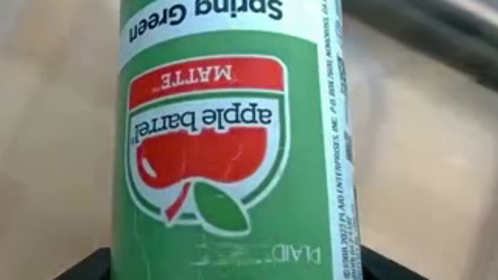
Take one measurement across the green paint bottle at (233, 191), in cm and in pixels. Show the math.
True size ≈ 4.3 cm
Edges: (115, 191), (354, 191)
Size in pixels = 354 - 115 = 239 px
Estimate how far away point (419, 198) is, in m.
0.243
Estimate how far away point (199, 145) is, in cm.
8.7
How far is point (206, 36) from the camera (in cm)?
9.1
